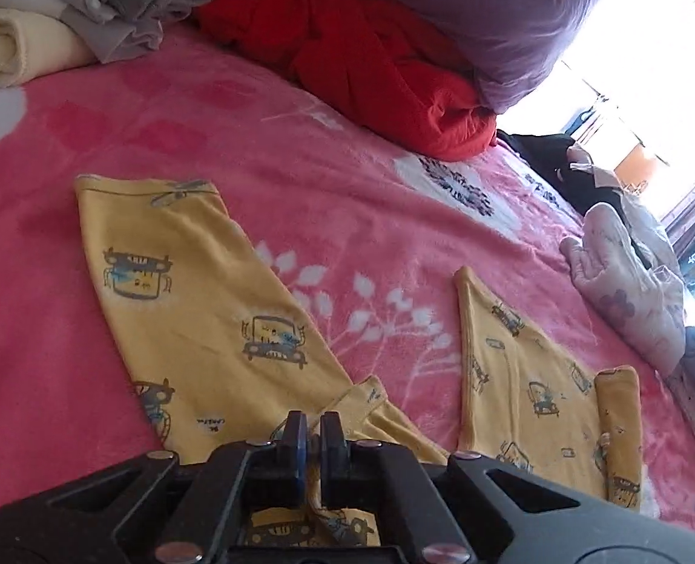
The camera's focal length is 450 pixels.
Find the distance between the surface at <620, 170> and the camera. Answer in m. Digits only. 2.920
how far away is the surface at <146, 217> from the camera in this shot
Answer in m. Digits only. 0.203
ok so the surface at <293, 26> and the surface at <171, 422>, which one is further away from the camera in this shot surface at <293, 26>
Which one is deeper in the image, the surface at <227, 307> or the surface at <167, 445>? surface at <227, 307>
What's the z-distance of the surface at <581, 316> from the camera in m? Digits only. 0.453
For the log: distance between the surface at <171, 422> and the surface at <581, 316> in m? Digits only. 0.445
